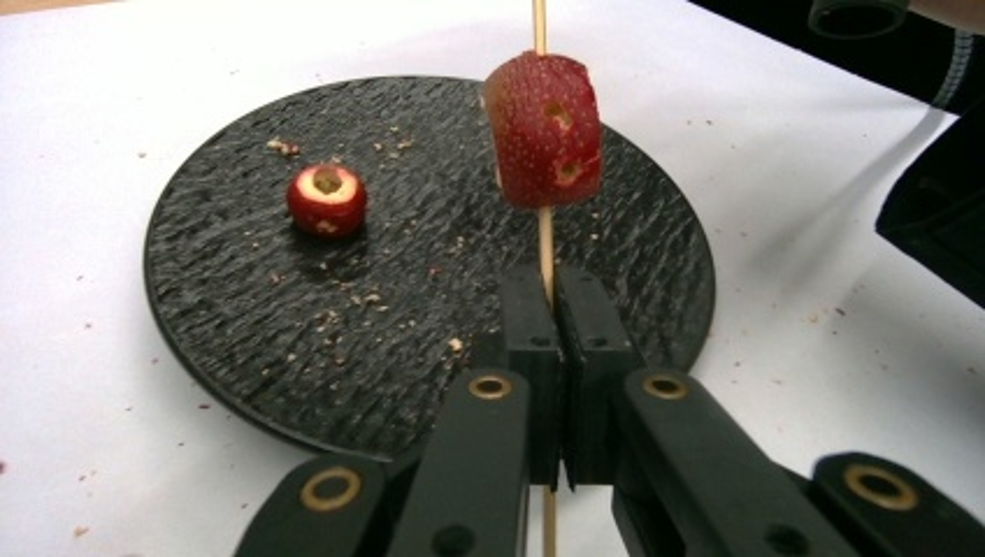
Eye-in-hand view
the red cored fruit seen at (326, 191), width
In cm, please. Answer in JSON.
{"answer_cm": 2.8}
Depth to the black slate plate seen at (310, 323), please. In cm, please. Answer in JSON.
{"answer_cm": 16.4}
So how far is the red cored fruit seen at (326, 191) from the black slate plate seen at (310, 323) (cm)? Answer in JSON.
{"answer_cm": 5.7}
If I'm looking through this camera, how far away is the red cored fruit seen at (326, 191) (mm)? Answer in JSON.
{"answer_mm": 195}
